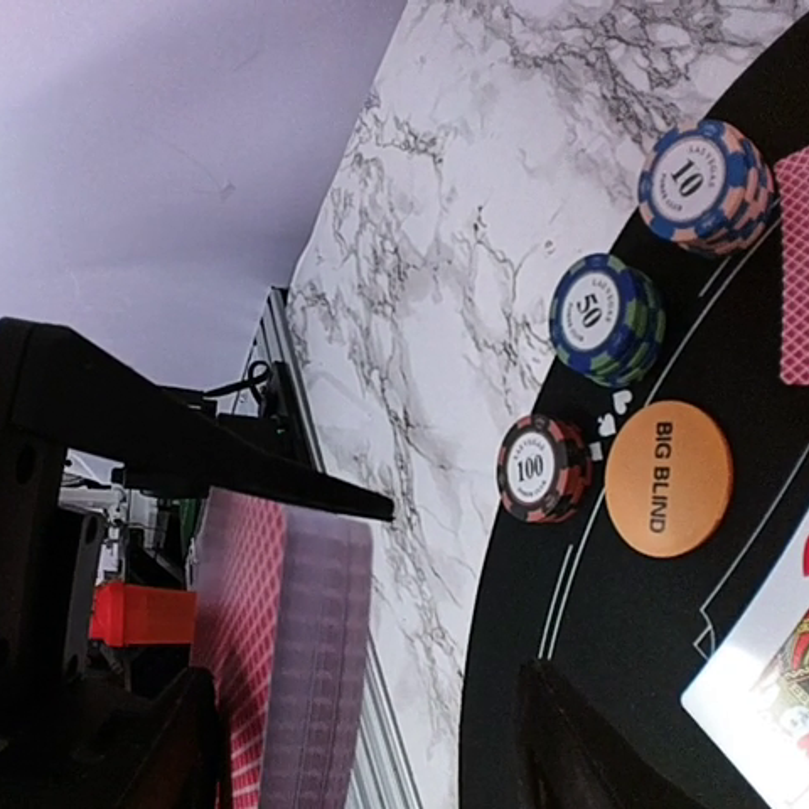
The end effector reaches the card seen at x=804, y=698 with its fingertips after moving five inches right, one inch down and zero inches forward.
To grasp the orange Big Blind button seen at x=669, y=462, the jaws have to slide right.
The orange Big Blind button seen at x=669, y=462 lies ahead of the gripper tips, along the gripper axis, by three inches.
